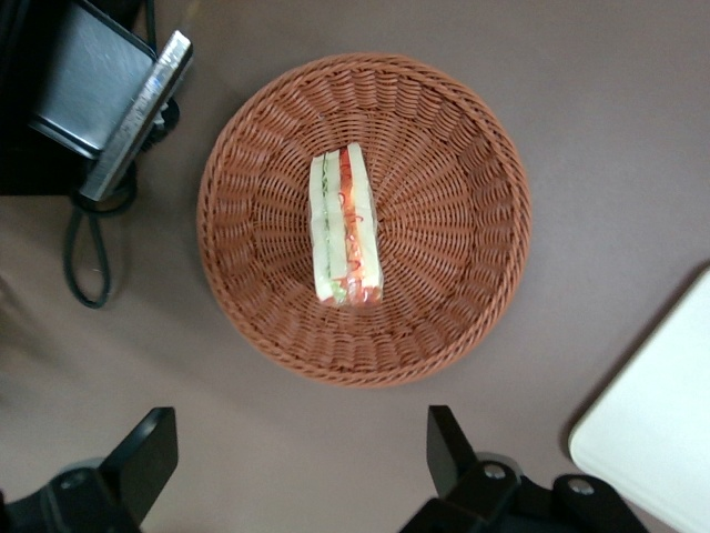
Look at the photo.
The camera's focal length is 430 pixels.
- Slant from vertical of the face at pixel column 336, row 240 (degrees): 49
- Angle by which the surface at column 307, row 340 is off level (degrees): 57
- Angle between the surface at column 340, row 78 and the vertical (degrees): 34
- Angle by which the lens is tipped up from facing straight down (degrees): 10
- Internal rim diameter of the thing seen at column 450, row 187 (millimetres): 273
